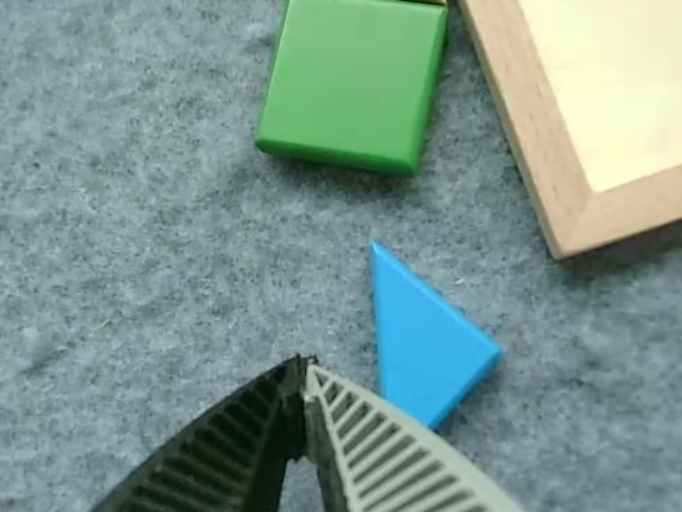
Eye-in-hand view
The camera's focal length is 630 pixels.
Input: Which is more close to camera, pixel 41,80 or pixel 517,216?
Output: Pixel 517,216 is nearer the lens.
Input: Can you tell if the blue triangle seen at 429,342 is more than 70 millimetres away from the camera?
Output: yes
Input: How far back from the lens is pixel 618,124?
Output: That's 131 millimetres.
